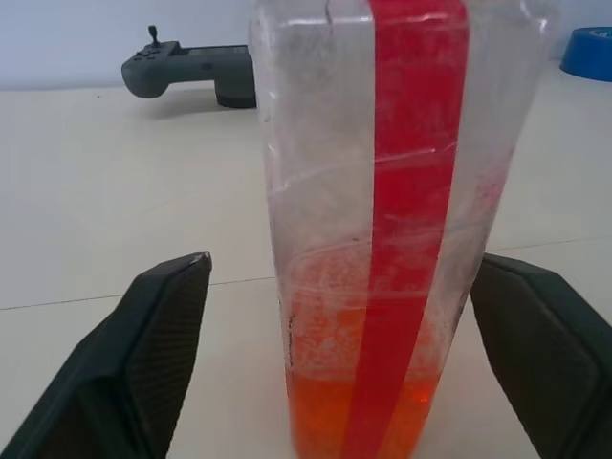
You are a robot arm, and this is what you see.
* **pixel (300, 280) depth (from camera):** 7.1 centimetres
* **depth reading for pixel (315, 382):** 8.6 centimetres
* **the bottle at (392, 221) z-depth:** 6.3 centimetres
* **more distant: pixel (600, 65) or pixel (336, 398):** pixel (600, 65)
* **pixel (426, 328) range from camera:** 7.6 centimetres
* **pixel (175, 404) depth:** 7.3 centimetres
* **true distance pixel (426, 328) to the bottle at (392, 221):** 2.7 centimetres
